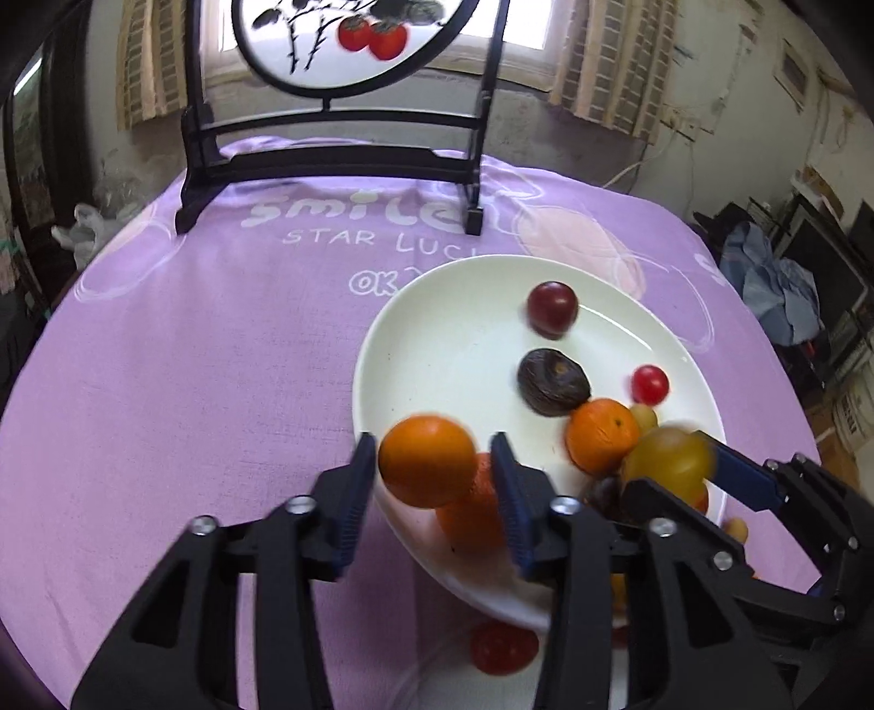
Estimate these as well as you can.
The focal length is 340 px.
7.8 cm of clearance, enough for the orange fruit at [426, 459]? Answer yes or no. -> yes
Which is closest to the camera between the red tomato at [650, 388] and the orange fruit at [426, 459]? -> orange fruit
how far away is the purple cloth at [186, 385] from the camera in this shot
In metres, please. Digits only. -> 0.179
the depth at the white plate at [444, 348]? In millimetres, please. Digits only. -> 216
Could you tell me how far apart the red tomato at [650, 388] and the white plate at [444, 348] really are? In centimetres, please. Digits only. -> 14.8
